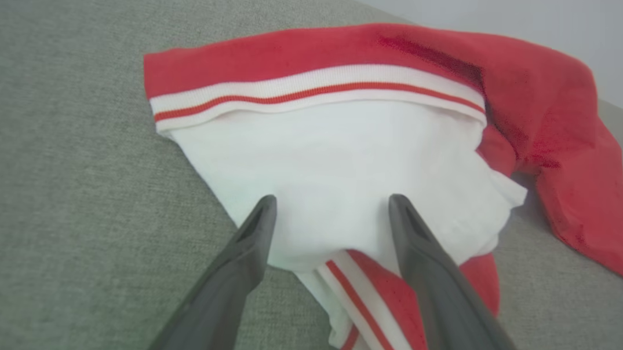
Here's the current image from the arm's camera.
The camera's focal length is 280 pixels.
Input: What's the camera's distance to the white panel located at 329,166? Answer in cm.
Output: Approx. 12.1 cm.
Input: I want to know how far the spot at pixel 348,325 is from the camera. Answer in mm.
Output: Approx. 105 mm.
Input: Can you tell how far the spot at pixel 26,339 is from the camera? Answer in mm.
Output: Approx. 86 mm.
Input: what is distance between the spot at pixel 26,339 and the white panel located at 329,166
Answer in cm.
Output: Approx. 11.9 cm.
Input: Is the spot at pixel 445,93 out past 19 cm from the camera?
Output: No.
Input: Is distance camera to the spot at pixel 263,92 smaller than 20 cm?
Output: Yes.
